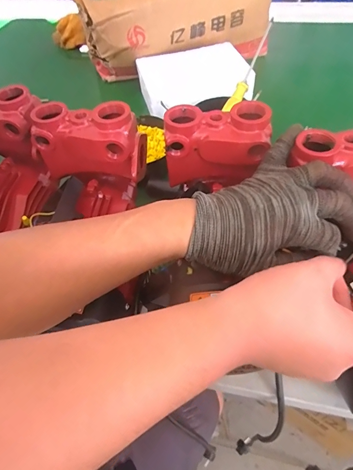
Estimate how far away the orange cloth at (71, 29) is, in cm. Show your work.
Opposite edges: (70, 13), (70, 49)
Physical span ~ 10.1 cm
Span in the image = 49 - 13 = 36 px
Focal length ~ 320 px
Depth = focal length * physical span / span in the image = 320 * 10.1 / 36 = 89.8 cm
